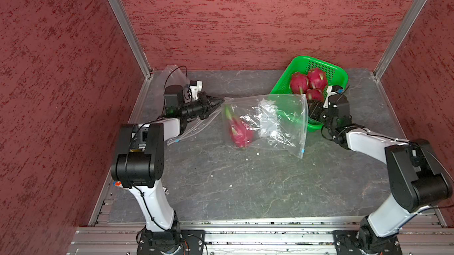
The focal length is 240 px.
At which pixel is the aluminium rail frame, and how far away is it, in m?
(449, 252), 0.748 m
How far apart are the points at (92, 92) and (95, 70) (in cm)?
7.8
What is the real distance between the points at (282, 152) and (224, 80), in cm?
46.9
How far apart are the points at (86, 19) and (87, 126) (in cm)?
36.3
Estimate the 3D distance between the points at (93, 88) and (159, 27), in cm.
37.9
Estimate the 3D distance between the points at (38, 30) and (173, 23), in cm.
49.6
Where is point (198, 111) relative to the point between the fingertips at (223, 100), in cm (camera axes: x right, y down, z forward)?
-8.0, 3.9, -7.6
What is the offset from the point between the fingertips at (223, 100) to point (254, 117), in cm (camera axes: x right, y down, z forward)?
12.0, 6.2, -6.5
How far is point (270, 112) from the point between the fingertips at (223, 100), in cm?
19.8
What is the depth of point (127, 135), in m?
0.536
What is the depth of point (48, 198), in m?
0.664
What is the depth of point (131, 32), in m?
1.064
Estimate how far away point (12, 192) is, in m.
0.570
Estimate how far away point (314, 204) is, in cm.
83.6
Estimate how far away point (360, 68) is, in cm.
125.5
